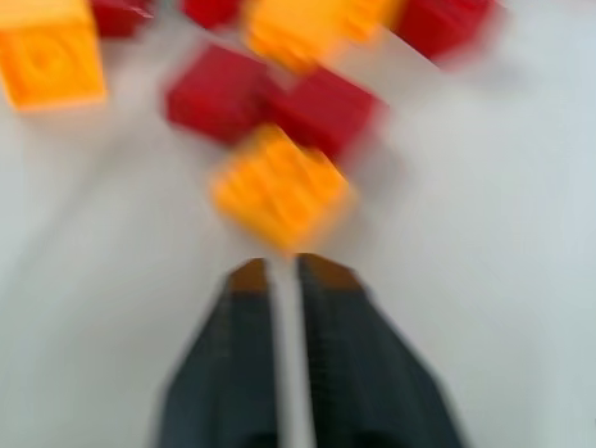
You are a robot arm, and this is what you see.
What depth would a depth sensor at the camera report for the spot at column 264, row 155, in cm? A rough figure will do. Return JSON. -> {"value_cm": 15}
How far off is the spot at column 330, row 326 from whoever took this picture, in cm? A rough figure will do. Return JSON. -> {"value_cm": 7}
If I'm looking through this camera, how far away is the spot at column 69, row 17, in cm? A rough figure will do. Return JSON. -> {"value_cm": 15}
